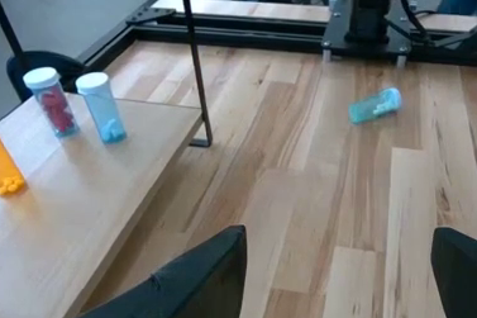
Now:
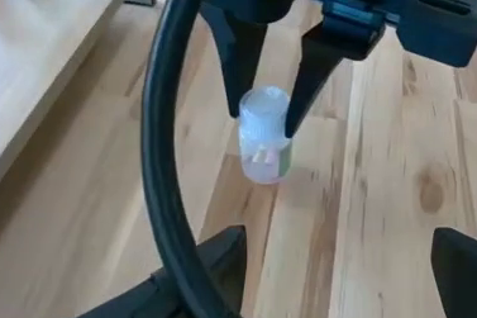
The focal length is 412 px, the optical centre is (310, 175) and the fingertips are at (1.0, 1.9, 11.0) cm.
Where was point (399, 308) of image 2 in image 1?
out of view
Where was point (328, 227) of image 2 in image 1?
out of view
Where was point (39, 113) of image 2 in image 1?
[111, 256]
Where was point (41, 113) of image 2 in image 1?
[111, 256]
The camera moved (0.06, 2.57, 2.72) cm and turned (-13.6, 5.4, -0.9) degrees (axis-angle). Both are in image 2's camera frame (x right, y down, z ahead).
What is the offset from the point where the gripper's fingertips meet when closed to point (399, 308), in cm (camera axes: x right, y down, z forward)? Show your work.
Same point in image 1: out of view, so can't triangulate
Depth by eye ≈ 24.5 cm
Right of the camera = (x − centre x) × depth / focal length = (399 − 310) × 24.5 / 412 = 5.3 cm
Down from the camera = (y − centre y) × depth / focal length = (308 − 175) × 24.5 / 412 = 7.9 cm
From the fingertips = (right, down, depth) − fingertips = (5.3, 7.9, 24.5) − (1.0, 1.9, 11.0) = (4.3, 6.0, 13.5) cm
Between the fingers? no
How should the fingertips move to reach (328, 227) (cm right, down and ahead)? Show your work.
Same point in image 1: out of view, so can't triangulate
Depth by eye ≈ 27.2 cm
Right of the camera = (x − centre x) × depth / focal length = (328 − 310) × 27.2 / 412 = 1.2 cm
Down from the camera = (y − centre y) × depth / focal length = (227 − 175) × 27.2 / 412 = 3.4 cm
From the fingertips = (right, down, depth) − fingertips = (1.2, 3.4, 27.2) − (1.0, 1.9, 11.0) = (0.2, 1.5, 16.2) cm
Between the fingers? no
